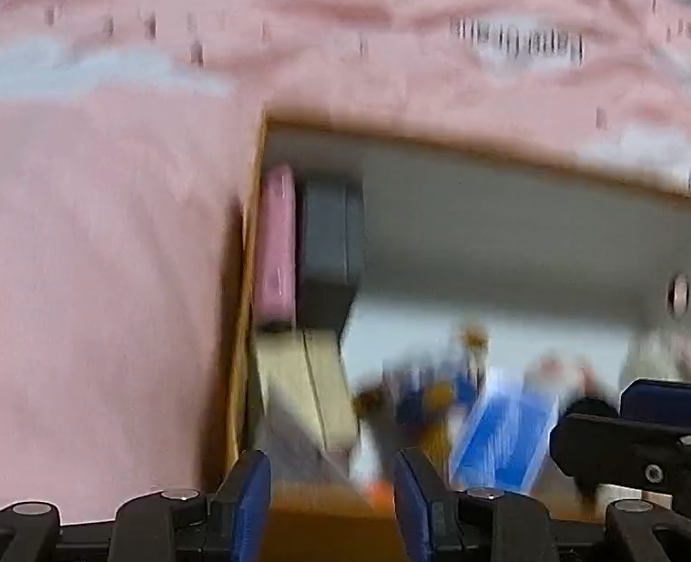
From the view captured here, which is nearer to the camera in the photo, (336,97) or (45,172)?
(45,172)

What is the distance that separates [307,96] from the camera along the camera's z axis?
52.5 cm

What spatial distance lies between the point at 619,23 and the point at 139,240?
2.714 feet

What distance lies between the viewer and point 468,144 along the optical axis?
1.212ft

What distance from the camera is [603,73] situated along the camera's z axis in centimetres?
75.3

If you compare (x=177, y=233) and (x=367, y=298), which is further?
(x=367, y=298)

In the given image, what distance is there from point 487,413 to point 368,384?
8.6 centimetres

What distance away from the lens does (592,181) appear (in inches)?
15.32

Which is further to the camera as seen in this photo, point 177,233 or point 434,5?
point 434,5

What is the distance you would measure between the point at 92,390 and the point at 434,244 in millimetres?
268

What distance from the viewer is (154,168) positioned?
33.6 cm

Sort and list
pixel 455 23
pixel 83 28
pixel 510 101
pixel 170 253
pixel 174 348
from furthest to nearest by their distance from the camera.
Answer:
pixel 455 23 > pixel 510 101 > pixel 83 28 > pixel 170 253 > pixel 174 348

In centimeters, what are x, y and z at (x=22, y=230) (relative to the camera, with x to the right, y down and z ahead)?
(-12.2, -2.0, 23.6)

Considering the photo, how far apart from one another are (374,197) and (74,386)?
0.236m

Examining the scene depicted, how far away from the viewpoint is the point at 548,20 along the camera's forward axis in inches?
29.88

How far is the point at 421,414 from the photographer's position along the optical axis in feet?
1.085

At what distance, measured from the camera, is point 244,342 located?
0.850 feet

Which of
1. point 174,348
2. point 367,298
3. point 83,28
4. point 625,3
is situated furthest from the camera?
point 625,3

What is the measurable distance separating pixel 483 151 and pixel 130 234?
0.660 ft

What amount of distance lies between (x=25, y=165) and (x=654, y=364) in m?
0.334

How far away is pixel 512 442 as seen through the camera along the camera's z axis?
299 mm

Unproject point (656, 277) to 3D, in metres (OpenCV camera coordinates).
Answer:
(0.225, -0.004, 0.456)

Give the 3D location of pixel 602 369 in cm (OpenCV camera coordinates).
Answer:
(17.4, 5.9, 43.6)
